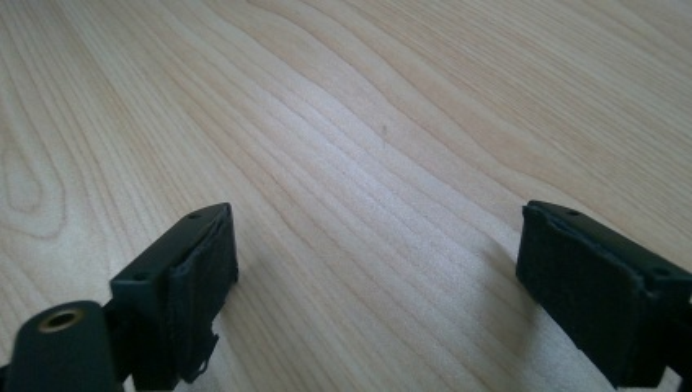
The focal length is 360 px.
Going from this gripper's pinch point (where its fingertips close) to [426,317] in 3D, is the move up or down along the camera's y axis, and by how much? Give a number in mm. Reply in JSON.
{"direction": "down", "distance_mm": 27}

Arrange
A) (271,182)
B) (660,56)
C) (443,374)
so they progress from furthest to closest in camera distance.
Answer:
(660,56) → (271,182) → (443,374)

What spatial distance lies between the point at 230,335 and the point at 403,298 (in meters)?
0.05

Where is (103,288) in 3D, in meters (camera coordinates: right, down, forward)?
(-0.068, 0.026, 0.099)

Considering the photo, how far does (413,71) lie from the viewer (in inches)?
5.57

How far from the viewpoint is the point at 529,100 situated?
13.5cm

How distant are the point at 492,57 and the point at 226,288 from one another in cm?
13.4

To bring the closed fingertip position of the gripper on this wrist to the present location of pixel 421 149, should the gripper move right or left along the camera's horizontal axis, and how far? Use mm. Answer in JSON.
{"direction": "right", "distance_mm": 18}

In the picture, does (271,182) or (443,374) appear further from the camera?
(271,182)

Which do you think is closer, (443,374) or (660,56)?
(443,374)

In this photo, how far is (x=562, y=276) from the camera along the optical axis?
76mm

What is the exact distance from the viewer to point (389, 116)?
130 millimetres

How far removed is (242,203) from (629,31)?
178 mm

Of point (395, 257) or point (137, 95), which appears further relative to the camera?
point (137, 95)

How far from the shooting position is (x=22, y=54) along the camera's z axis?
144 mm

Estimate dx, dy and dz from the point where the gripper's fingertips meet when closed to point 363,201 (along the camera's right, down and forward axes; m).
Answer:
(-0.003, -0.005, 0.001)

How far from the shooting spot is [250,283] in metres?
0.10

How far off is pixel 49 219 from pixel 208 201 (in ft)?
0.16

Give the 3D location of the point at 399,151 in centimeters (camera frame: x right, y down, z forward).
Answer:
(1.9, -1.5, 12.3)

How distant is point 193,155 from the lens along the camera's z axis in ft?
0.40

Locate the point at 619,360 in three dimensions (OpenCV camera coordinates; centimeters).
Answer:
(4.9, 2.9, 6.3)

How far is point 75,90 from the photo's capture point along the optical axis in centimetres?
13.5

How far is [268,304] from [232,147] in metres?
0.06

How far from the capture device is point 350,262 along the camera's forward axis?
0.342 feet

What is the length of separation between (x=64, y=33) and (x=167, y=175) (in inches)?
3.72

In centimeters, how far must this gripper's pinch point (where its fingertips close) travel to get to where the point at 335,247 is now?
1.6

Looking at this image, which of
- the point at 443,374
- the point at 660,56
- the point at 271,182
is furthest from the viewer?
the point at 660,56
